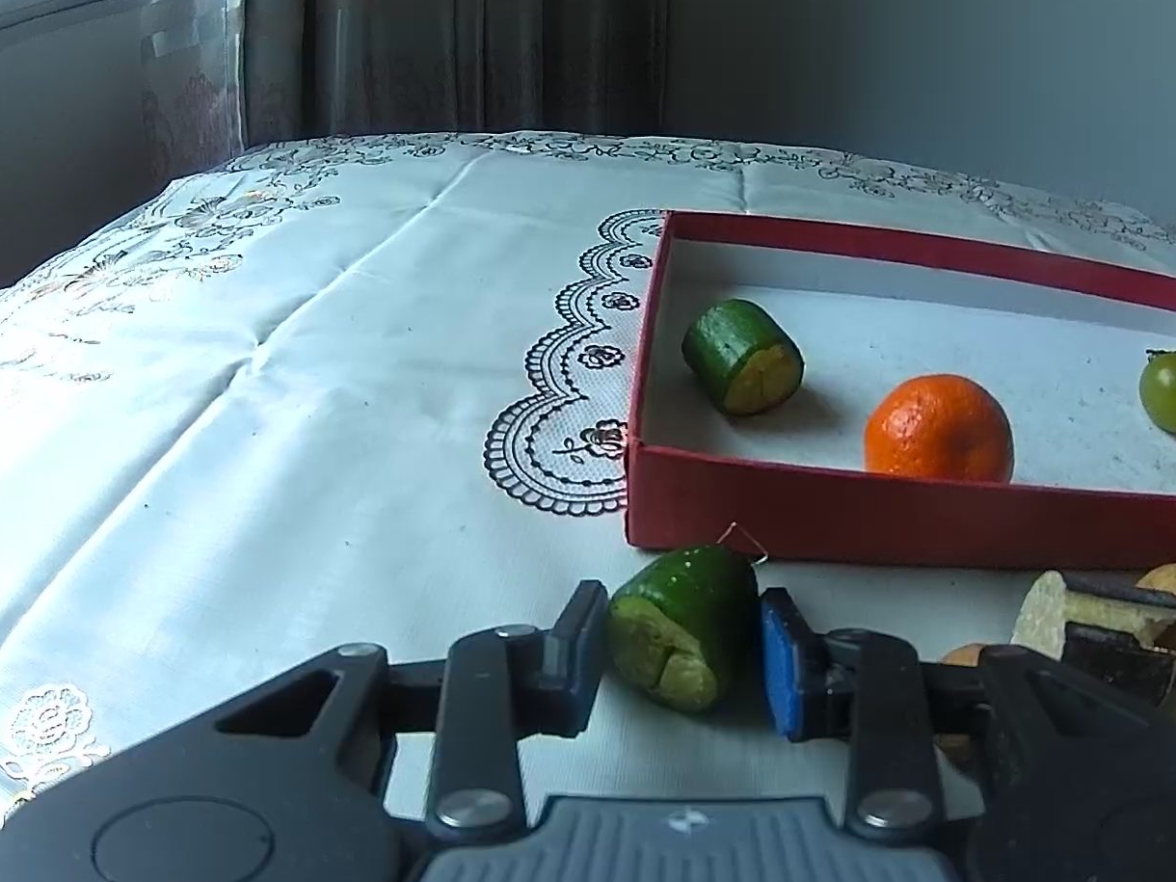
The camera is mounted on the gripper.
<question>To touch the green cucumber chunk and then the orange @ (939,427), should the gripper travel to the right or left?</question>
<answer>right</answer>
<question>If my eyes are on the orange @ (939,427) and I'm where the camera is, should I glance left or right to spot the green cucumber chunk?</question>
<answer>left</answer>
